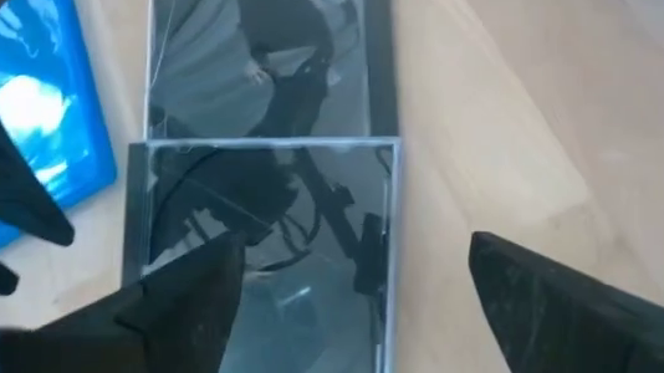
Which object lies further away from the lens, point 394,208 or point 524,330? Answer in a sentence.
I think point 394,208.
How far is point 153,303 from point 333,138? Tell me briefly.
Just about 136 mm.
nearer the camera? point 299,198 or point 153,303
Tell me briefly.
Point 153,303, I think.
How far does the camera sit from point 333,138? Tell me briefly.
Roughly 192 mm from the viewpoint.
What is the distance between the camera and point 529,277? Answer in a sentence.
I'd estimate 80 mm.
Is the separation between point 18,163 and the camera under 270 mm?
yes
